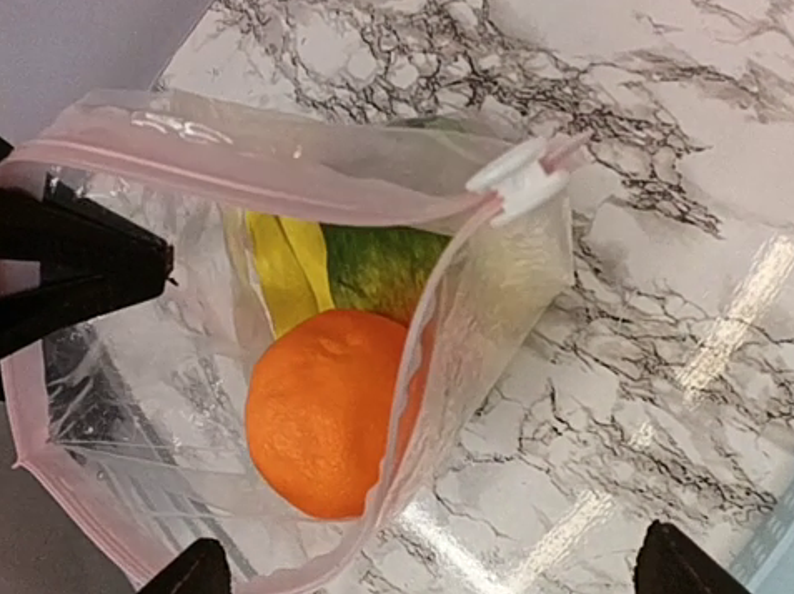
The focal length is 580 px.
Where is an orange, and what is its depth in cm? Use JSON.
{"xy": [323, 383], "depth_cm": 18.1}
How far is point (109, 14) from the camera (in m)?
0.53
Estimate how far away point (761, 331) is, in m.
0.28
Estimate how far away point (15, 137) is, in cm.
52.8
